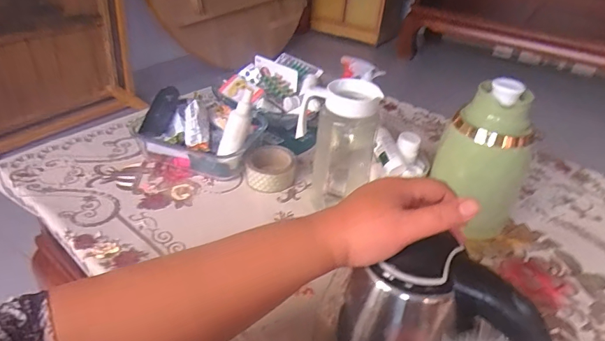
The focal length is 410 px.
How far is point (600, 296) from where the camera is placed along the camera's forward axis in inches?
21.60

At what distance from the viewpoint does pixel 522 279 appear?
0.57 meters

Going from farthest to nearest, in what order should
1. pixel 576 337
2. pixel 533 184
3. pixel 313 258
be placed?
pixel 533 184
pixel 576 337
pixel 313 258

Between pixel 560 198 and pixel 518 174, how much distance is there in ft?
0.83

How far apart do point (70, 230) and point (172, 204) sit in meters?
0.14

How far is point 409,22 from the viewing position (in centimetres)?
253.3

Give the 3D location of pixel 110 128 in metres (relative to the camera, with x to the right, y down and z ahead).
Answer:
(-0.393, -0.087, 0.834)

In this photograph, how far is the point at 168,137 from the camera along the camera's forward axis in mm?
710

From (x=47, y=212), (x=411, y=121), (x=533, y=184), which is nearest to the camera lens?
(x=47, y=212)

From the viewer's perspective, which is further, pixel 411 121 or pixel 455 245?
pixel 411 121

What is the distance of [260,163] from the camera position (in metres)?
0.73

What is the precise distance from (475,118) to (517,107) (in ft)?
0.17

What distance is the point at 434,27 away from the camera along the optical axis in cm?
253.7

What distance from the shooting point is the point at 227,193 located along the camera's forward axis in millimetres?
690

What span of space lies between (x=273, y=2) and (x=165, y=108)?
1.78 metres

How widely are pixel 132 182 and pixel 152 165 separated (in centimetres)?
5.8

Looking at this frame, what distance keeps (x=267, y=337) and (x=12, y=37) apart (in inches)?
65.61

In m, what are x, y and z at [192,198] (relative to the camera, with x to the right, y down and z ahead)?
(-0.180, 0.045, 0.665)

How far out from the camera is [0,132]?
1610 millimetres

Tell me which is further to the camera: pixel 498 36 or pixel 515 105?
pixel 498 36

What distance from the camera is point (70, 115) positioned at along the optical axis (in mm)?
1777

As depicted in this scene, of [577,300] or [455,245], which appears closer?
[455,245]

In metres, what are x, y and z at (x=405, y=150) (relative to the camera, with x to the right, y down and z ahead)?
(0.164, -0.032, 0.648)
